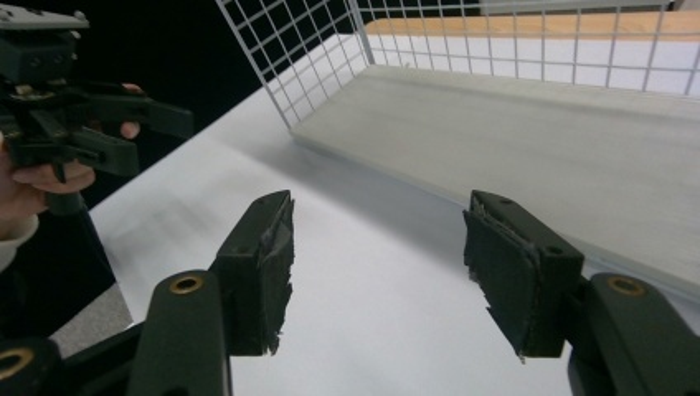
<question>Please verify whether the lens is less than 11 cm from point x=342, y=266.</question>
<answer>No</answer>
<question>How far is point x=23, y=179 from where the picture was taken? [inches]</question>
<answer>Roughly 10.9 in.</answer>
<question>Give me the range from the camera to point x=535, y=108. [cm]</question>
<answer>30.6 cm.</answer>
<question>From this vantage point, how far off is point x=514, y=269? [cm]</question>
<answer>Looks like 7.7 cm.</answer>
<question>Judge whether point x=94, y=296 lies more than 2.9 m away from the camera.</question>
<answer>No</answer>
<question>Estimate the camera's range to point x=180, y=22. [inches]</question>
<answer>That's 36.1 in.</answer>
